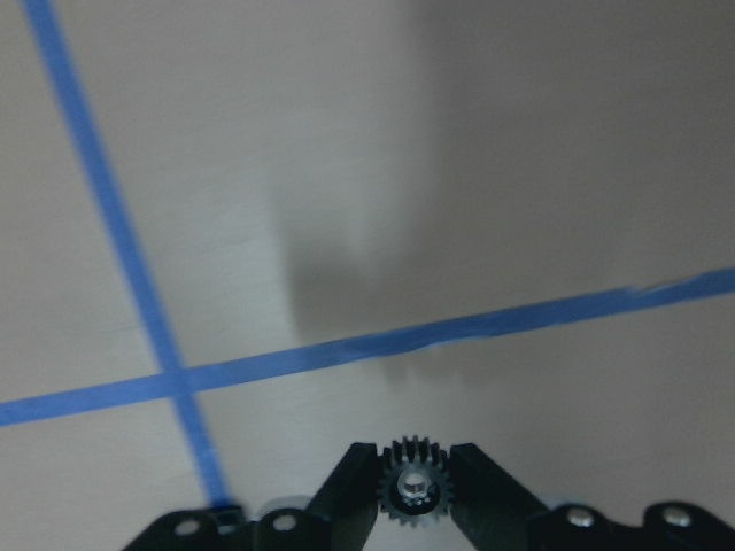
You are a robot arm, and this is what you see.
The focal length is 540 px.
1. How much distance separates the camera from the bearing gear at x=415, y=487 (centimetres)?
14
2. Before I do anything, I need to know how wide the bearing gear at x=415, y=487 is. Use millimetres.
18
